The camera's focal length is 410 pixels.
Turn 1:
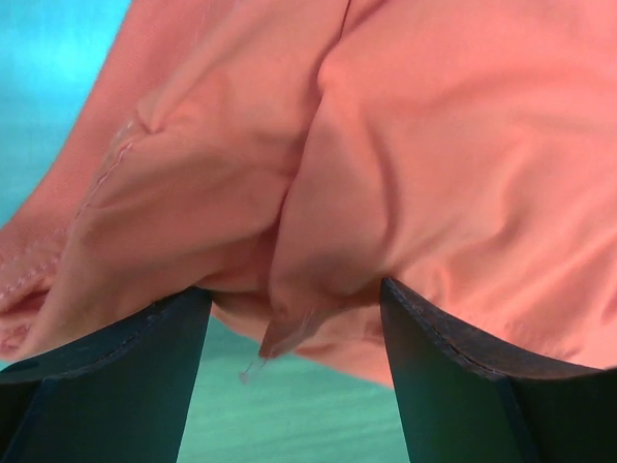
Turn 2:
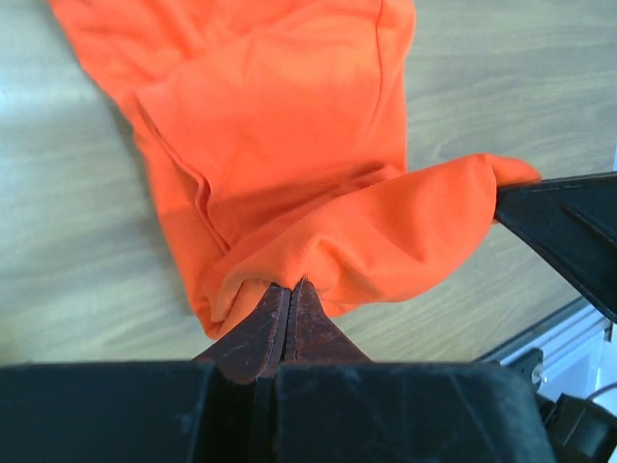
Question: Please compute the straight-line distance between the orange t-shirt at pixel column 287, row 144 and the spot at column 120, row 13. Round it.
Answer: 13 cm

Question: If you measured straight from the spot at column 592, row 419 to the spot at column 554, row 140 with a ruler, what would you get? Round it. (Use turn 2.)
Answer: 31 cm

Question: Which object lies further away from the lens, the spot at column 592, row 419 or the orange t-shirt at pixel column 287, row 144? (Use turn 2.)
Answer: the spot at column 592, row 419

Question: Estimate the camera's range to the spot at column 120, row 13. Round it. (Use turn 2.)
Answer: 22 cm

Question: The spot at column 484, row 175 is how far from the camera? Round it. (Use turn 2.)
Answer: 19 cm

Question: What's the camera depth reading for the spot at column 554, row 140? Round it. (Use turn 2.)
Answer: 48 cm

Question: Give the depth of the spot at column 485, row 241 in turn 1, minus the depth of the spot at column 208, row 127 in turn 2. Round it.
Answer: -11 cm

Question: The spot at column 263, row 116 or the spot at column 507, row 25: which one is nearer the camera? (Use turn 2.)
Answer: the spot at column 263, row 116

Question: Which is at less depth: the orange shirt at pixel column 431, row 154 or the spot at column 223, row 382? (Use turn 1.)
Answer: the orange shirt at pixel column 431, row 154

